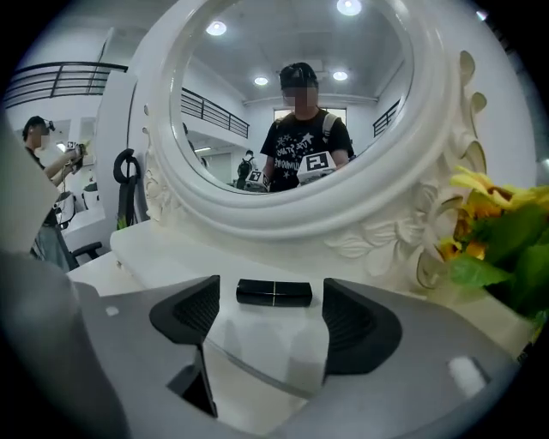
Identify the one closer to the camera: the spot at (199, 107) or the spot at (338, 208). the spot at (338, 208)
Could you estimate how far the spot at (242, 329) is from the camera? 9.2 centimeters
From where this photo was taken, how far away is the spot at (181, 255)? 18.5 centimeters
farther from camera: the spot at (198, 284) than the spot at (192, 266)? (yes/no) no
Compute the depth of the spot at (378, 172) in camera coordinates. 8.5 centimeters
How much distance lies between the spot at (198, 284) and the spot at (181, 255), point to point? 16.2 centimeters
